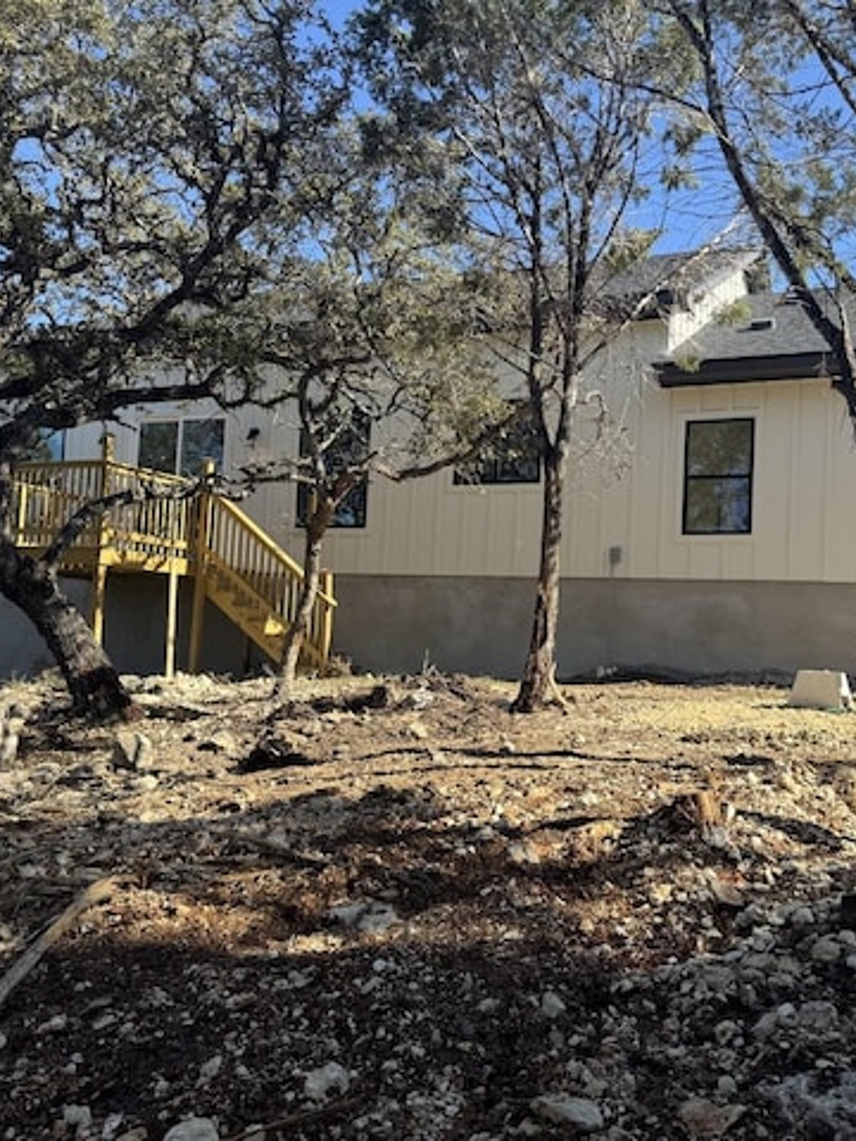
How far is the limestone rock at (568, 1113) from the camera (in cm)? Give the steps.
Edge pixels: (530, 1104), (605, 1121)
Actual span ≈ 19.8 cm
Apparent span = sqrt((605 - 530)^2 + (1121 - 1104)^2) = 77 px
Focal length ≈ 1020 px
Depth = focal length * actual span / apparent span = 1020 * 19.8 / 77 = 262.3 cm
